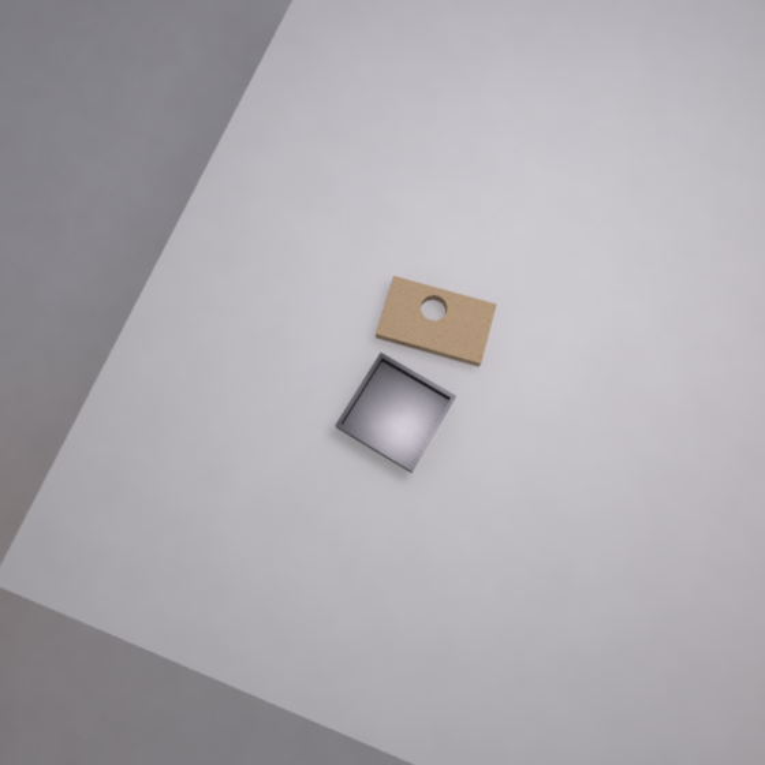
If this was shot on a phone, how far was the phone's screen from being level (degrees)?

13

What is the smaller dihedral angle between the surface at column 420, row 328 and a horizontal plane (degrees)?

0

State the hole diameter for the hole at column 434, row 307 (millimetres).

32

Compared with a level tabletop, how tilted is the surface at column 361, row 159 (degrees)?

0

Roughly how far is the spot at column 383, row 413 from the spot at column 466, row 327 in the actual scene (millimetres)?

143

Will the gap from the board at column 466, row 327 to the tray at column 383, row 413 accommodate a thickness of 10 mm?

Yes

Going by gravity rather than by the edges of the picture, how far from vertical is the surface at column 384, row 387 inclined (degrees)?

90

